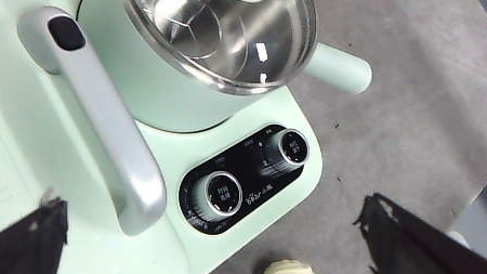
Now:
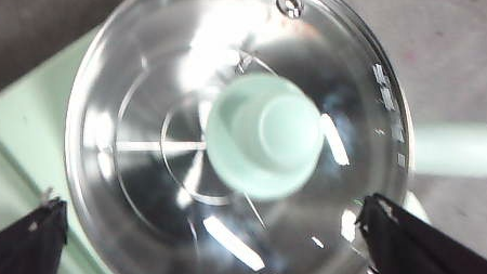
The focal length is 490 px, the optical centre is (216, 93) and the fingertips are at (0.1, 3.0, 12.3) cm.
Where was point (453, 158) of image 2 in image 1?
[340, 68]
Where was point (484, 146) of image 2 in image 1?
[358, 67]
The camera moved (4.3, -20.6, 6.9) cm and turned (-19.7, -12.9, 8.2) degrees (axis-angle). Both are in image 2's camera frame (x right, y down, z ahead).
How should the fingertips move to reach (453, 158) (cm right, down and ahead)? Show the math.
In image 1: (340, 68)
Lens distortion: small
Without the rotation = (340, 68) rotated by (19.7, 12.9, -8.2) degrees = (466, -153)
Parallax in y = -153 - 158 = -311 px
Pixels from centre = -153 - 93 = -246 px
Depth = (focal length * move down - pixels from centre * move ahead) / parallax = (490 * (-20.6) - (-246) * 6.9) / (-311) = (-10094 - (-1697.4)) / (-311) = -8396.6 / (-311) = 27.0 cm
Right of the camera = (x - centre x) * depth / focal length = (453 - 216) * 27.0 / 490 = 13.1 cm
Down from the camera = (y - centre y) * depth / focal length = (158 - 93) * 27.0 / 490 = 3.6 cm
Offset = (right, down, depth) - fingertips = (13.1, 3.6, 27.0) - (0.1, 3.0, 12.3) = (13.0, 0.6, 14.7) cm
Would closing now pinch that exact spot? no
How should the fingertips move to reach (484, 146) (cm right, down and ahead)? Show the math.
In image 1: (358, 67)
Lens distortion: small
Without the rotation = (358, 67) rotated by (19.7, 12.9, -8.2) degrees = (490, -159)
Parallax in y = -159 - 146 = -305 px
Pixels from centre = -159 - 93 = -252 px
Depth = (focal length * move down - pixels from centre * move ahead) / parallax = (490 * (-20.6) - (-252) * 6.9) / (-305) = (-10094 - (-1738.8)) / (-305) = -8355.2 / (-305) = 27.4 cm
Right of the camera ~ 14.8 cm
Down from the camera ~ 2.9 cm
Offset = (right, down, depth) - fingertips = (14.8, 2.9, 27.4) - (0.1, 3.0, 12.3) = (14.7, -0.1, 15.1) cm
Would closing now pinch that exact spot? no
